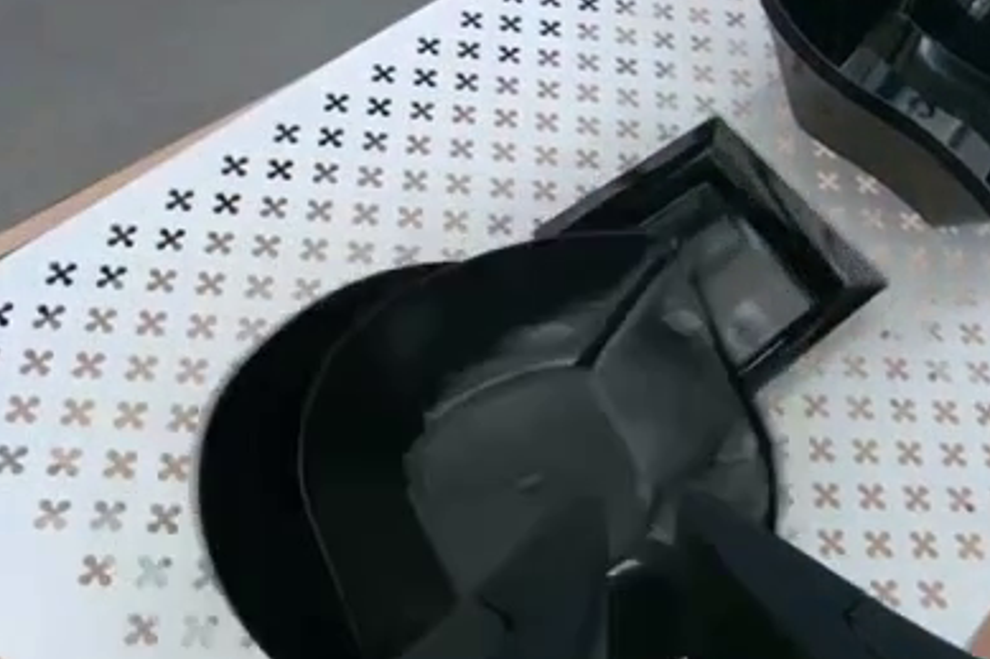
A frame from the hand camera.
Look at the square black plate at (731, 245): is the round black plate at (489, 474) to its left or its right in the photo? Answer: Left
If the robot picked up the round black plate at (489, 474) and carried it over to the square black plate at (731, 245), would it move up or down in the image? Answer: Up
